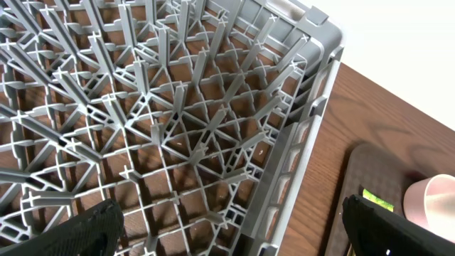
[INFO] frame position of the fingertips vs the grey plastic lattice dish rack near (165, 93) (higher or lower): lower
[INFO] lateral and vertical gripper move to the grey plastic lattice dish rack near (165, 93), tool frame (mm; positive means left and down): 92, 29
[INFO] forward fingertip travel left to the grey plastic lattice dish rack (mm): 250
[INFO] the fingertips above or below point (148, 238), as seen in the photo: above
